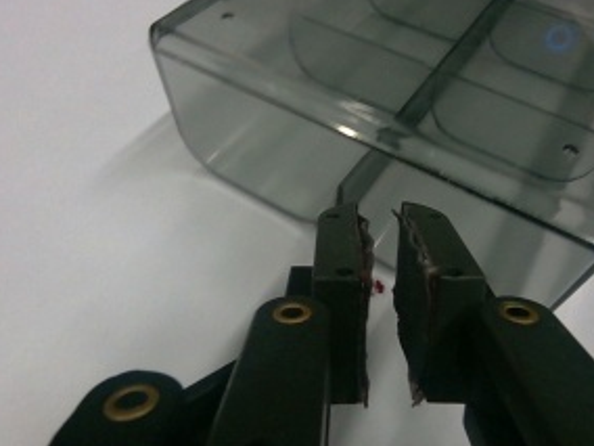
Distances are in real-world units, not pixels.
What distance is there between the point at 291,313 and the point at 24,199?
4.81 inches

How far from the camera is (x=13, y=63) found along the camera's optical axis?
0.647 ft

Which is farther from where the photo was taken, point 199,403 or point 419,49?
point 419,49

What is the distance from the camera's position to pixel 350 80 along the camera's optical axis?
0.184m

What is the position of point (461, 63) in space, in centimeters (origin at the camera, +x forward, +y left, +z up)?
(18.1, -6.7, 6.5)

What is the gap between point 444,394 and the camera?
77 mm

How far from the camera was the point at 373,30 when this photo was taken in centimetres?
20.4

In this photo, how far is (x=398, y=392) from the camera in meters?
0.113

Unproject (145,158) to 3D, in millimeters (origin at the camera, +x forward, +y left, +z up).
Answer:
(163, 52, 23)

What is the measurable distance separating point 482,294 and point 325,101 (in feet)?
0.186

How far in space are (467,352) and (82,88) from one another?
17.7cm

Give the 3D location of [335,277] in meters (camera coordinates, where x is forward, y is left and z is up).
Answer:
(0.072, -0.006, -0.009)

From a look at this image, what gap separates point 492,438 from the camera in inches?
2.50

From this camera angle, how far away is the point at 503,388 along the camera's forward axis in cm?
5.9

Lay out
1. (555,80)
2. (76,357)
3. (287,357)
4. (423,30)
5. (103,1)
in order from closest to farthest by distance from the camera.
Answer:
1. (287,357)
2. (76,357)
3. (555,80)
4. (423,30)
5. (103,1)

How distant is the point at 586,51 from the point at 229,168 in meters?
0.169

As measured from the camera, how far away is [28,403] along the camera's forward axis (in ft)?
0.380

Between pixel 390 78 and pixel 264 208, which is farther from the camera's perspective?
pixel 390 78

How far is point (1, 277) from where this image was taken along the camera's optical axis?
137 mm

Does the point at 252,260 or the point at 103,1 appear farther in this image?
the point at 103,1

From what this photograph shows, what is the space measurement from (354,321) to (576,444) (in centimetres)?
3.5

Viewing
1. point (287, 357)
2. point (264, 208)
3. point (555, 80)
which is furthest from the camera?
point (555, 80)
